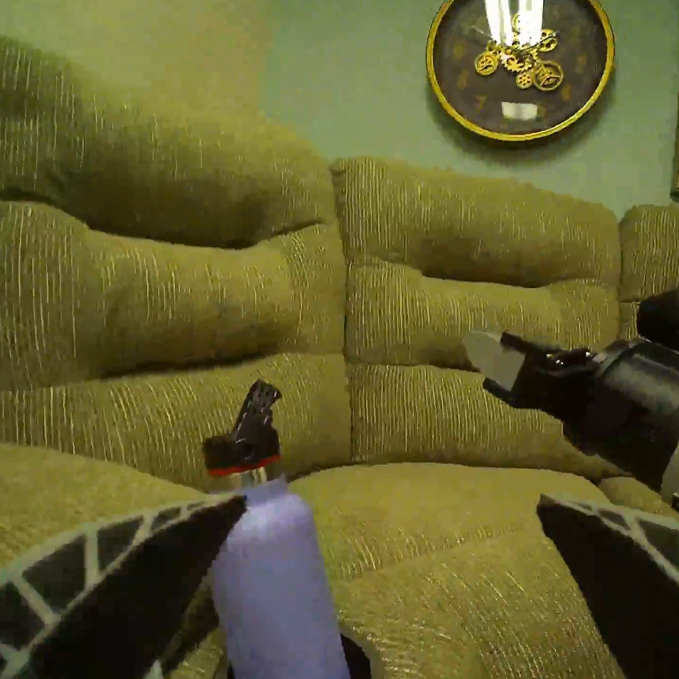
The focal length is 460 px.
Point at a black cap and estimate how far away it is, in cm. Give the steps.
Location: (253, 444)
Edges: (234, 423), (276, 459)
Apparent size = √((276 − 234)² + (459 − 423)²) = 55 px
True size ≈ 3.3 cm
Distance from the camera = focal length × true size ÷ apparent size = 460 × 3.3 ÷ 55 = 27.6 cm
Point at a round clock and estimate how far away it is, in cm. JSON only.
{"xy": [520, 56], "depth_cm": 137.3}
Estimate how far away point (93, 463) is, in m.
0.380
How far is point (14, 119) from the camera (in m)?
0.471
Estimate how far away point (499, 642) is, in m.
0.429
